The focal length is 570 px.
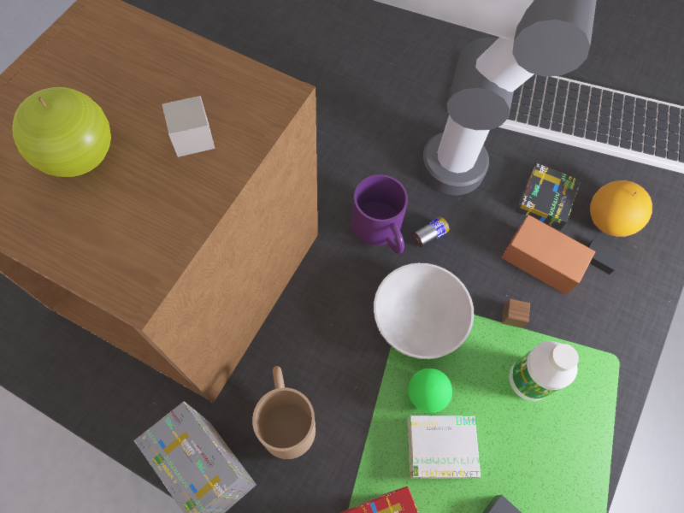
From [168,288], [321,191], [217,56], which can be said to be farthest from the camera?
[321,191]

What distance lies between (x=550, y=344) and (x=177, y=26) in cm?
56.2

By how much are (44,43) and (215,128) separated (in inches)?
8.12

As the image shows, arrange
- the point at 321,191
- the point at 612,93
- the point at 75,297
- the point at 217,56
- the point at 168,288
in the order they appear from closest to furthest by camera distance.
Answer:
the point at 168,288
the point at 217,56
the point at 75,297
the point at 321,191
the point at 612,93

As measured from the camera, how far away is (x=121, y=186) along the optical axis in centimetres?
51.2

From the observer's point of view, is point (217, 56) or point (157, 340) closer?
point (157, 340)

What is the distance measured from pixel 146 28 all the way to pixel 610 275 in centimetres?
71.0

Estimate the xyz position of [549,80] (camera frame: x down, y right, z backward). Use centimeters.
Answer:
(-30.2, 35.7, -98.2)

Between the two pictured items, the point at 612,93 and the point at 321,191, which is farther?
the point at 612,93

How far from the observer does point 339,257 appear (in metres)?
0.851

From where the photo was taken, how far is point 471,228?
2.880 ft

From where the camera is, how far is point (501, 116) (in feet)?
2.372

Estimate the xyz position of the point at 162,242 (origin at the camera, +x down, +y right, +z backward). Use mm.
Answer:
(-12, -154, -491)

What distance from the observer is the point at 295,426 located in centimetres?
74.5

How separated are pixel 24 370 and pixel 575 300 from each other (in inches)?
30.60

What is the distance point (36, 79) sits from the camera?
1.832 feet

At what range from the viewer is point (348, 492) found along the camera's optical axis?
2.355 feet

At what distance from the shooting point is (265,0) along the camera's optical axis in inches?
41.80

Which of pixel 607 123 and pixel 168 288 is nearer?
pixel 168 288

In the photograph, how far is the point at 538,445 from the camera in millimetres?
748

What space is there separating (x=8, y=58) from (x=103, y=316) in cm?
137.5

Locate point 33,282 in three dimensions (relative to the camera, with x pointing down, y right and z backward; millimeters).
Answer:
(33, -394, -729)

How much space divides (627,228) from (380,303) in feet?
1.236
